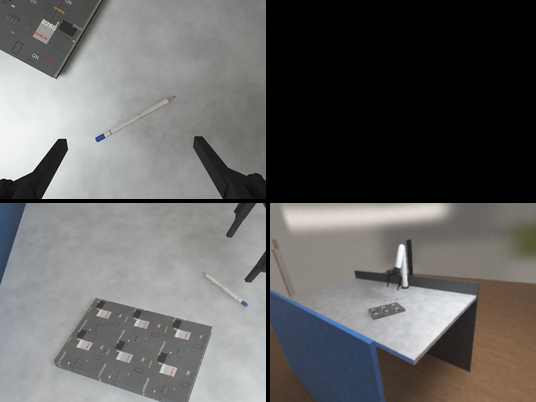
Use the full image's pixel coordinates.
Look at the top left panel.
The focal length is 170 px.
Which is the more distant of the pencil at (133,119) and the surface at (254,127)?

The surface at (254,127) is further away.

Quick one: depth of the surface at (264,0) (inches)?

The depth is 11.4 inches.

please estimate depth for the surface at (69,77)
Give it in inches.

9.4 inches or so.

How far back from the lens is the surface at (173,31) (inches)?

10.4 inches, roughly.

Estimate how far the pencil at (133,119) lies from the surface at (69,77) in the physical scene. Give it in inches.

About 4.3 inches, straight-line.

